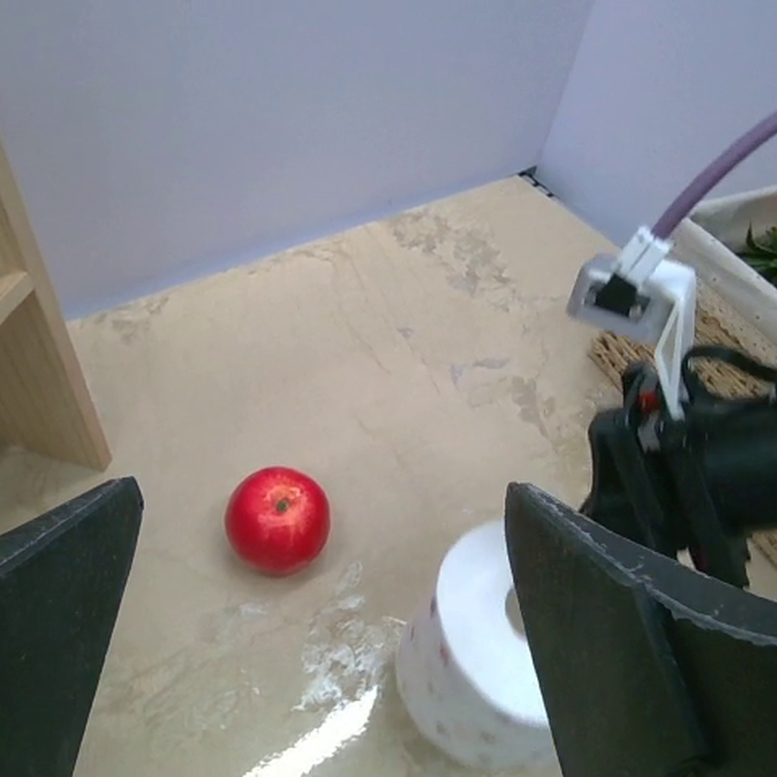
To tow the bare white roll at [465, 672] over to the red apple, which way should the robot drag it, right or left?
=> left
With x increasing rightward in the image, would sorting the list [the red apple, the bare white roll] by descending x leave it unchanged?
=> no
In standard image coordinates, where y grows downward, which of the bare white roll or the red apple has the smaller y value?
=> the red apple
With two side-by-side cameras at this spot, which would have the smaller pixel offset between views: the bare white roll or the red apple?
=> the red apple
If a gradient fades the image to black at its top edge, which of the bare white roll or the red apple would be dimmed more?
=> the red apple
